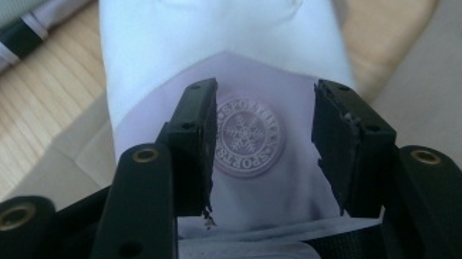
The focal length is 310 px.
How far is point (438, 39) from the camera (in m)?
0.164
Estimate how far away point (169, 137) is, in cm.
6.8
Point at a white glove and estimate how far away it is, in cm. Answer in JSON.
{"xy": [216, 6], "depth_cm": 11.0}
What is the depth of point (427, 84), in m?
0.155
